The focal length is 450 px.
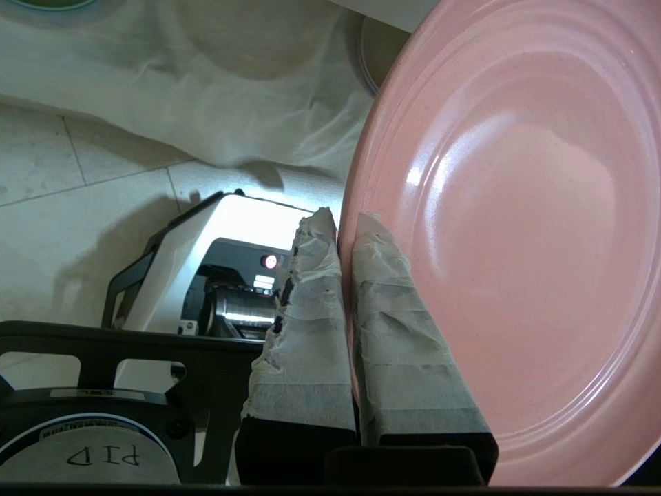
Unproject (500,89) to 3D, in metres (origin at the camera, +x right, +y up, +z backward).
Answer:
(0.060, 0.055, -0.161)

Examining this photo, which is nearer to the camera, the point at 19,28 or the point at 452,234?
the point at 452,234

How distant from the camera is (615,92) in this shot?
0.178 metres

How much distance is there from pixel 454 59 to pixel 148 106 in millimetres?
609

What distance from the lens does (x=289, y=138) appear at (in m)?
0.747

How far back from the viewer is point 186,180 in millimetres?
1061

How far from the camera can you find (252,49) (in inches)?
24.86

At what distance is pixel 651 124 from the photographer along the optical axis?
0.187 meters

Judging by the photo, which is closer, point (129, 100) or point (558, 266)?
point (558, 266)

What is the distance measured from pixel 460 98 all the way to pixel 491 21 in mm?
25

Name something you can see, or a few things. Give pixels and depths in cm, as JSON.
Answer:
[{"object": "pink plate", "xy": [544, 235], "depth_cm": 18.2}]

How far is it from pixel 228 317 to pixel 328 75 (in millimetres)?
515

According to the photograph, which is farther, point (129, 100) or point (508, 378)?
point (129, 100)

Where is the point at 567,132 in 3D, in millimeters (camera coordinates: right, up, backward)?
(91, 44, -177)

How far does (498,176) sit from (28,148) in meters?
1.033

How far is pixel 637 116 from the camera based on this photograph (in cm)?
18.4

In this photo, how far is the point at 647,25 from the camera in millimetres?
167

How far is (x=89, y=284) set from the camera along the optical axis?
0.988 m
